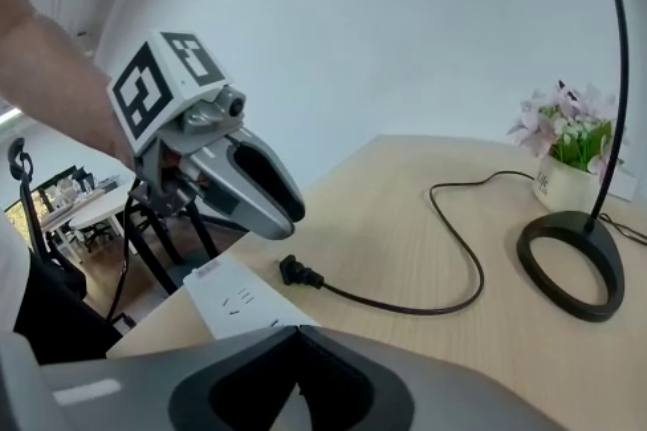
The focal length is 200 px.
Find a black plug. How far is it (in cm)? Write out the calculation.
Position in the image: (293, 273)
Edge pixels: (279, 262), (316, 289)
Size in pixels = √((316 - 279)² + (289 - 262)²) = 46 px
Actual size ≈ 4.3 cm
Depth = focal length × actual size / size in pixels = 200 × 4.3 / 46 = 18.7 cm
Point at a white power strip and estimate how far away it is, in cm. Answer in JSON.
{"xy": [237, 295], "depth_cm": 15.0}
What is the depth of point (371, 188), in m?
0.34
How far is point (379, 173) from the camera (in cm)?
40.0
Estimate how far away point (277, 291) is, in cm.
19.1
